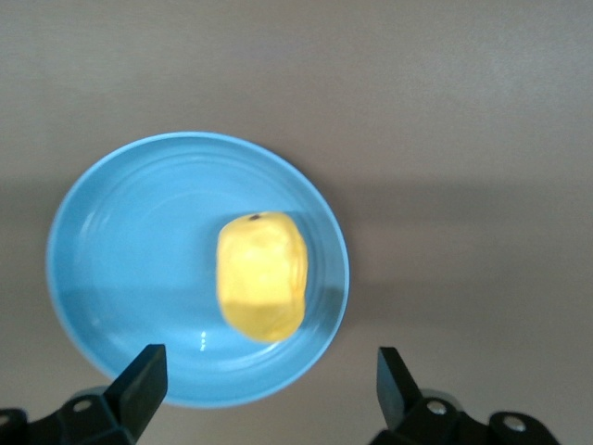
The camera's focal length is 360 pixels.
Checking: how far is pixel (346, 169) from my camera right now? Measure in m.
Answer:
0.247 m
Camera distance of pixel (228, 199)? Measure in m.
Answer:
0.248 m
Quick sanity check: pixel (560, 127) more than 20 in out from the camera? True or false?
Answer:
false
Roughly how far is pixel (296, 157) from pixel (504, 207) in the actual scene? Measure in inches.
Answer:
6.1 in
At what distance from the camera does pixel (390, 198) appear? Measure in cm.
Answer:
25.4 cm
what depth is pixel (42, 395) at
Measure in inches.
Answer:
11.1 in
